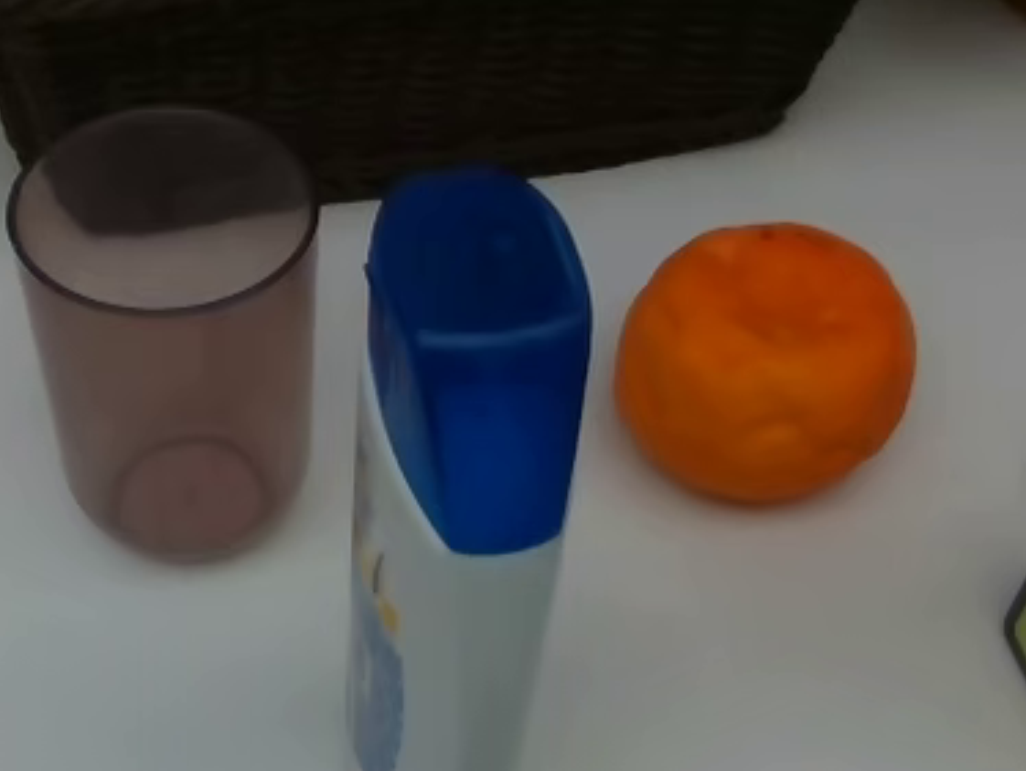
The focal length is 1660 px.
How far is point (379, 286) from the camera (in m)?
0.27
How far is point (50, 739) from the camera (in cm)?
40.7
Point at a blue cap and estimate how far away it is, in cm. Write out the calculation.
Location: (478, 275)
Opposite edges: (476, 170), (488, 551)
Apparent size = √((488 − 476)² + (551 − 170)²) = 381 px
True size ≈ 6.3 cm
Depth = focal length × true size / apparent size = 1660 × 6.3 / 381 = 27.4 cm
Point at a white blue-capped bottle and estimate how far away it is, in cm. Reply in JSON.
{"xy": [478, 333], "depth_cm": 25.4}
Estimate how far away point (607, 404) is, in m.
0.47
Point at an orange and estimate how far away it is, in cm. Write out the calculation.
Location: (764, 360)
Opposite edges: (618, 364), (914, 364)
Apparent size = 914 − 618 = 296 px
True size ≈ 7.2 cm
Depth = focal length × true size / apparent size = 1660 × 7.2 / 296 = 40.4 cm
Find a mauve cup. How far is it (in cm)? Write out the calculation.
Location: (160, 229)
Opposite edges: (163, 111), (163, 558)
Apparent size = 558 − 111 = 447 px
True size ≈ 11.1 cm
Depth = focal length × true size / apparent size = 1660 × 11.1 / 447 = 41.2 cm
